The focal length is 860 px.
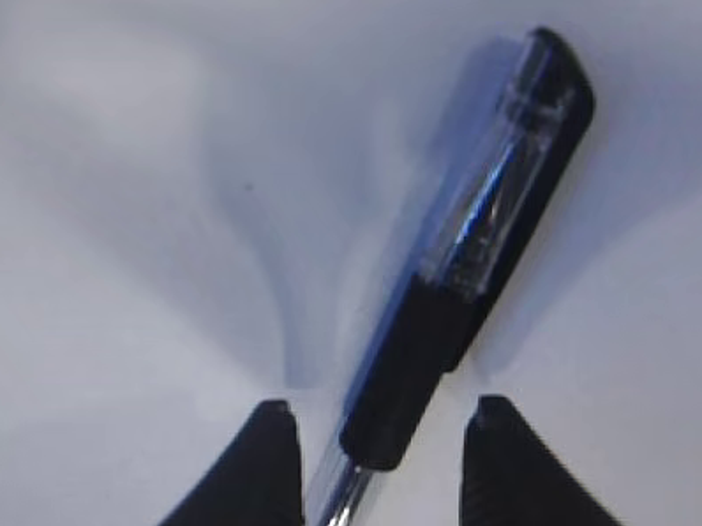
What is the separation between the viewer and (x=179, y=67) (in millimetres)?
118

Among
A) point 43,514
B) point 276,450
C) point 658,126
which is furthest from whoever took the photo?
point 43,514

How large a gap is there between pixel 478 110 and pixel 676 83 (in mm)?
28

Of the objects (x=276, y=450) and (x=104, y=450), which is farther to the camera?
(x=104, y=450)

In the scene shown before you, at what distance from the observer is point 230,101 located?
0.119m

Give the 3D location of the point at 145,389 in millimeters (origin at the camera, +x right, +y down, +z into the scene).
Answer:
(-32, 19, 136)

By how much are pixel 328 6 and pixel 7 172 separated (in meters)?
0.050

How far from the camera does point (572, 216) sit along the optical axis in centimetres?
12.6

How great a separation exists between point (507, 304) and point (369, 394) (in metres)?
0.025

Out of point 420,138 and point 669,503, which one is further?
point 669,503

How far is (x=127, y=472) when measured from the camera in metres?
0.141

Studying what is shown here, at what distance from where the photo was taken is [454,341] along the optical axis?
12.6 centimetres

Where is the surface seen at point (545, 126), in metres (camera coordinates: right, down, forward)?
(0.026, -0.018, 0.114)

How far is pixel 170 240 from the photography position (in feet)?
0.416

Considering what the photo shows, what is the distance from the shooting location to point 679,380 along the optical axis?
0.447ft

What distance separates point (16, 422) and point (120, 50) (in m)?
0.061

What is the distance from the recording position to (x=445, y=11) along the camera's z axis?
11.5cm

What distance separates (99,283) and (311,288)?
0.101 feet

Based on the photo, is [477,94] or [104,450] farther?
[104,450]

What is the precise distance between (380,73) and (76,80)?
4.1cm

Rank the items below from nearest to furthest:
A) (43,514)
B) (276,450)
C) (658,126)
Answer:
1. (276,450)
2. (658,126)
3. (43,514)

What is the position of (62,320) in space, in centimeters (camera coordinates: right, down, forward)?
(-4.3, 0.8, 13.1)

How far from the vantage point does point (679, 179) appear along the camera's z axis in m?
0.124
